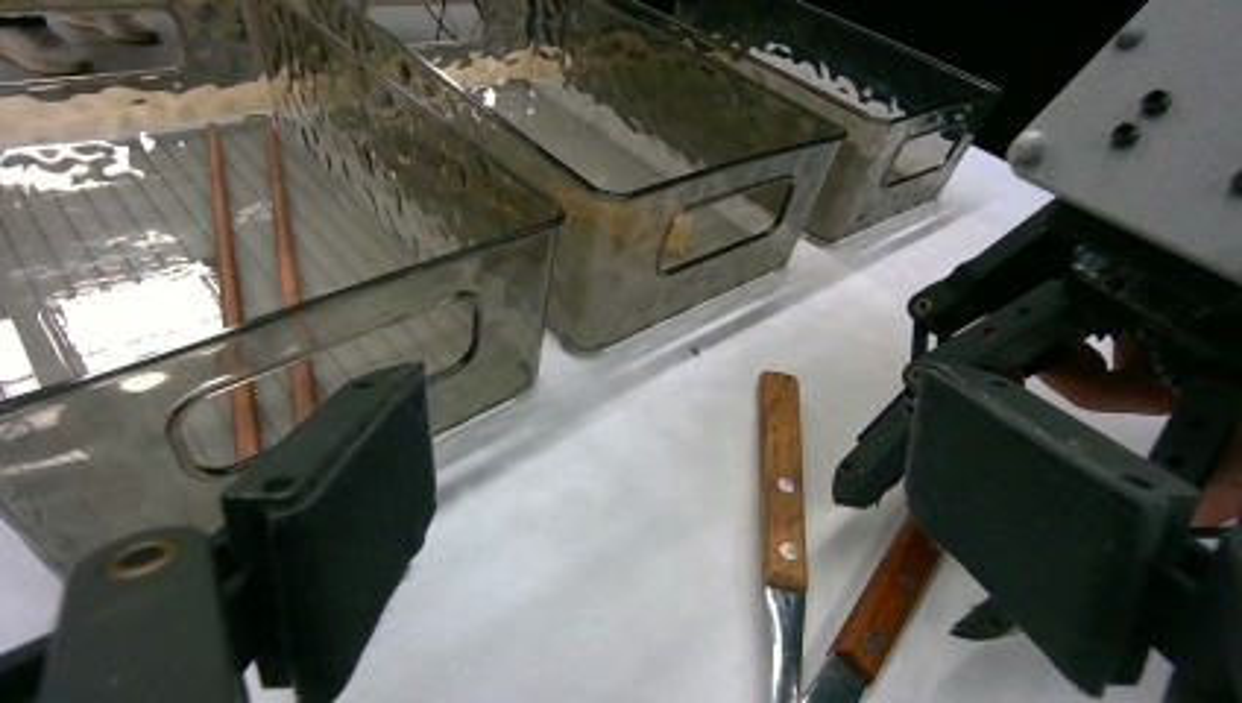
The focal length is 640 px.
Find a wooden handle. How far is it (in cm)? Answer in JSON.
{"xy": [777, 388], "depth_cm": 25.8}
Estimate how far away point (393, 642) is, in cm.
17.0
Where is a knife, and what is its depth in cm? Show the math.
Location: (865, 642)
Edge pixels: (852, 608), (898, 633)
Size in the image = √((898 - 852)² + (633 - 608)²) = 52 px
Actual size ≈ 1.5 cm
Depth = focal length × actual size / size in the image = 640 × 1.5 / 52 = 18.5 cm
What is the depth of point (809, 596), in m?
0.203
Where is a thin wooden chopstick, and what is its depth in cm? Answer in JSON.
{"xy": [291, 276], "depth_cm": 25.8}
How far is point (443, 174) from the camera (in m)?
0.246
